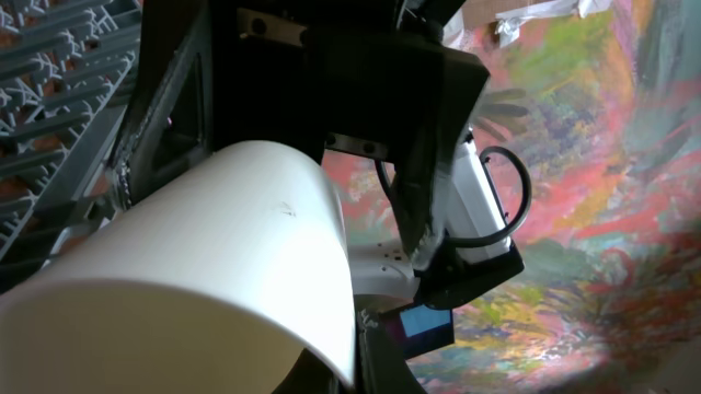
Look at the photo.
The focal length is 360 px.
Input: Which one is farther, camera-wise: the spot at column 655, row 243 or the spot at column 606, row 333?
Output: spot at column 606, row 333
Input: Which one is farther, camera-wise: the spot at column 475, row 97 or the spot at column 631, row 363?
Output: spot at column 631, row 363
Input: Which one is farther, camera-wise: the spot at column 68, row 288 or the spot at column 606, row 209?
Output: spot at column 606, row 209
Input: What is the distance between the spot at column 655, row 243 and the spot at column 475, row 97, measured point to point, in meters? Leave out the unit.
Output: 1.92
Input: What's the z-distance of the spot at column 508, row 117 from the camera, in meters? Leave out the unit.
Output: 0.99
Input: So how far is the spot at column 631, row 363 from the spot at column 68, row 288, in meters? Leave out the unit.
Output: 3.30
